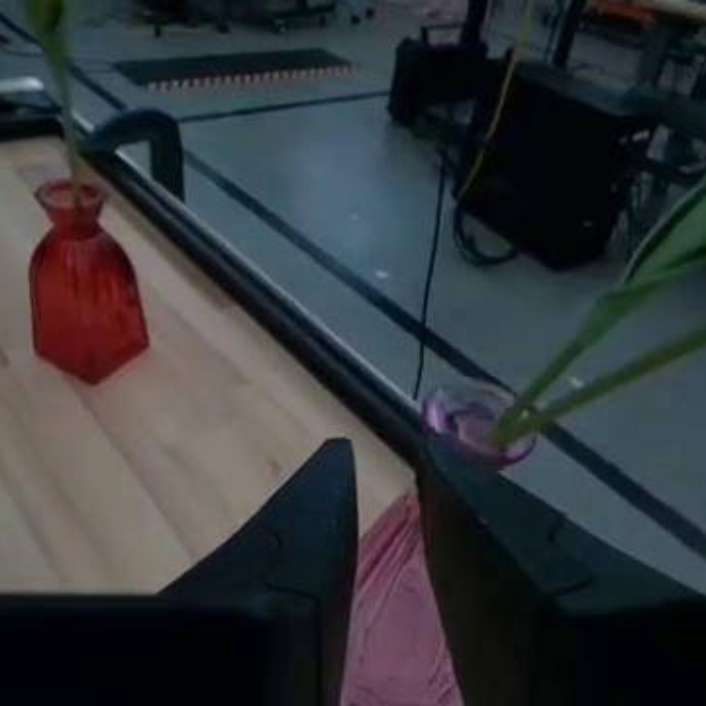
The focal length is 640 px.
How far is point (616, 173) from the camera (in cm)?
206.5
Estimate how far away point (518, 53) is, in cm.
204.3
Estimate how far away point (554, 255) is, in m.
2.197
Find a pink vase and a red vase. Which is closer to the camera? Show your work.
Pink vase: pixel (401, 675), depth ~ 26.6 cm
Red vase: pixel (83, 285), depth ~ 35.5 cm
Depths: 26.6 < 35.5
Closer: pink vase
